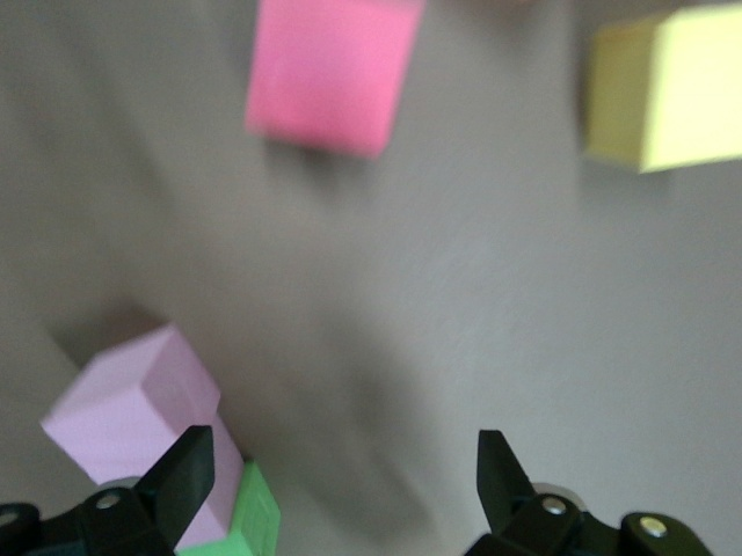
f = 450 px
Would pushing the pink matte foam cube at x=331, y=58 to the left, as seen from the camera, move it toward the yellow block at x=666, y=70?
no

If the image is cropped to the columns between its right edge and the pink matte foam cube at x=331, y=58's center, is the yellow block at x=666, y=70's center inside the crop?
yes

